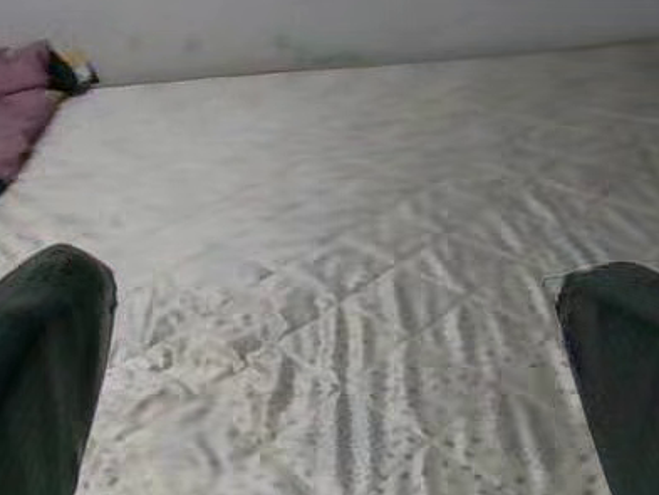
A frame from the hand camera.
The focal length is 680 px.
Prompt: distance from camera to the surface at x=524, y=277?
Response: approx. 0.750 m

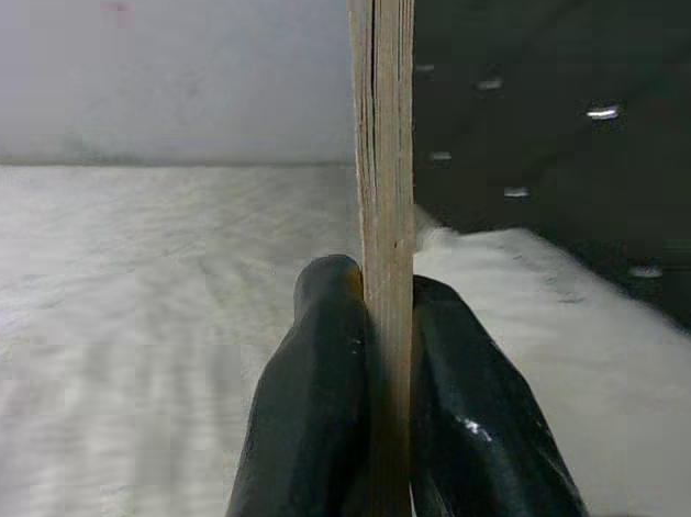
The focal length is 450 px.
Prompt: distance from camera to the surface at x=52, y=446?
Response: approx. 0.473 m

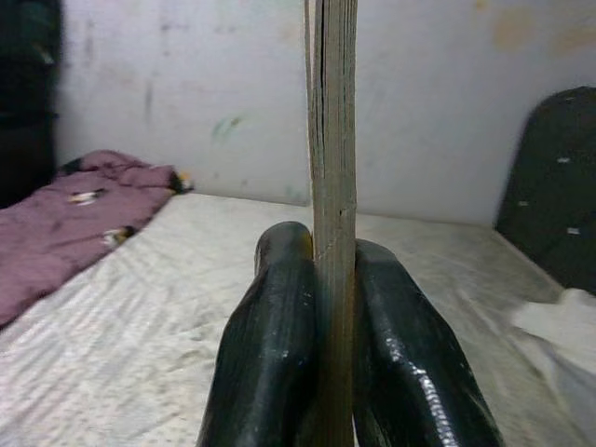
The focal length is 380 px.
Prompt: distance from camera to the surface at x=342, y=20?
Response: approx. 0.076 m

